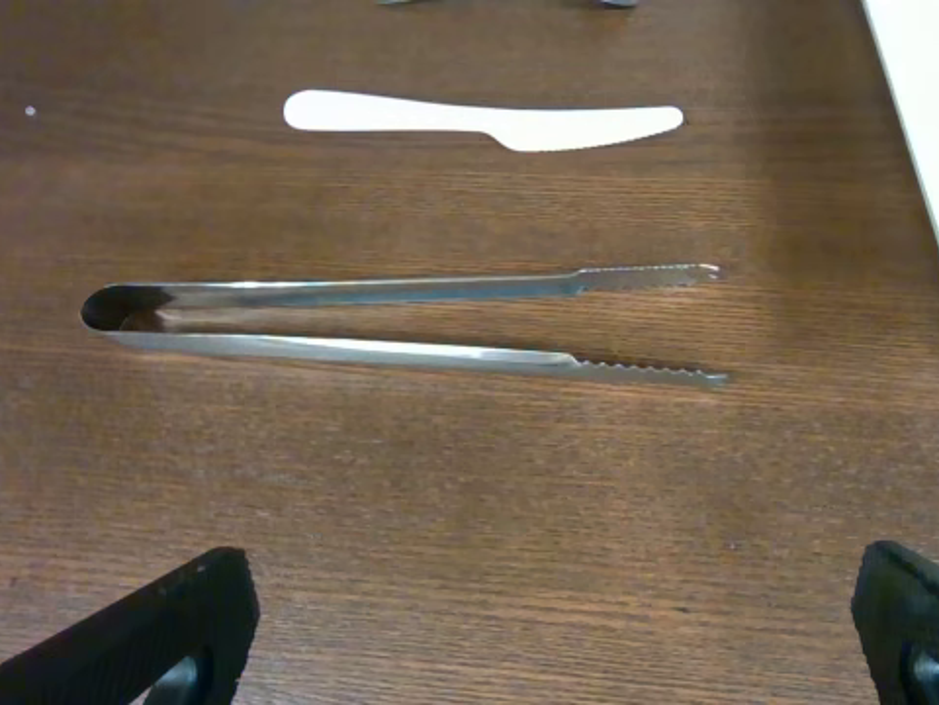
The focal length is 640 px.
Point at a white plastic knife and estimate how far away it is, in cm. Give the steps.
Pixel: (480, 122)
Opposite edges: (284, 114), (665, 132)
Size in the image = sqrt((665 - 284)^2 + (132 - 114)^2) = 381 px
Real size ≈ 17.2 cm
Distance from the camera = focal length * real size / size in the image = 640 * 17.2 / 381 = 28.9 cm
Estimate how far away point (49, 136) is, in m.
0.299
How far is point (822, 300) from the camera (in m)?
0.218
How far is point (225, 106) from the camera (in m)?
0.295
